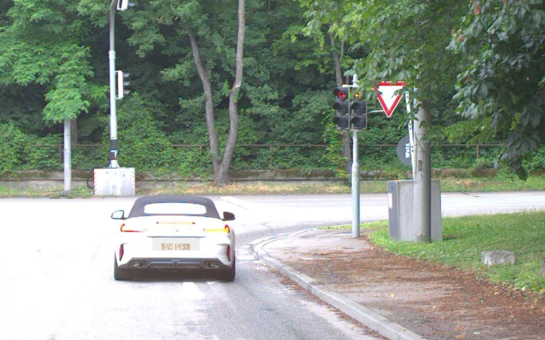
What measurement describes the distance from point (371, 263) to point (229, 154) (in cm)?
3265

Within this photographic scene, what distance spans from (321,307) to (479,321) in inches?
168

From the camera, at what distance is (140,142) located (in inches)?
2469

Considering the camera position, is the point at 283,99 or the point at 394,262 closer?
the point at 394,262

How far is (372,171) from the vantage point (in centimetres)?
6308

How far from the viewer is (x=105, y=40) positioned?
2572 inches

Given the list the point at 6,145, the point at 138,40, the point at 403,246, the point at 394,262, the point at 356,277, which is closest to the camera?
the point at 356,277

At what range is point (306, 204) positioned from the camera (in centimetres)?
5275

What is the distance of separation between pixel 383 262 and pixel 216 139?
33351mm

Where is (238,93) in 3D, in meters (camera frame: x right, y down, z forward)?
(-1.20, -2.66, 61.46)

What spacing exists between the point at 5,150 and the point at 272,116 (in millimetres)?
10560

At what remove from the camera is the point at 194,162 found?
206 ft

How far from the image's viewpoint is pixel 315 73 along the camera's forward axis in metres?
63.7

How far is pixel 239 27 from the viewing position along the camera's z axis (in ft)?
205

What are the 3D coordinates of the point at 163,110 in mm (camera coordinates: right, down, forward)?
(-3975, -2177, 64132)

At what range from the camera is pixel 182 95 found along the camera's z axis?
6602 centimetres

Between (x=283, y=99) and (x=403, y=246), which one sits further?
(x=283, y=99)

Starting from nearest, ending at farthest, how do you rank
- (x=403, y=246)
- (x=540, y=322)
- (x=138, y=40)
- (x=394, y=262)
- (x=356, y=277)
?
(x=540, y=322)
(x=356, y=277)
(x=394, y=262)
(x=403, y=246)
(x=138, y=40)

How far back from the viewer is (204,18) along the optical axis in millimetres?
60753

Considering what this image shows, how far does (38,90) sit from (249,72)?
315 inches

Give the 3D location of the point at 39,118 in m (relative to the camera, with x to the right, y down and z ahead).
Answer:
(-8.49, -1.88, 63.59)

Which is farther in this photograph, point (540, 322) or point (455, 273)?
point (455, 273)

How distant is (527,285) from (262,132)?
4097 centimetres
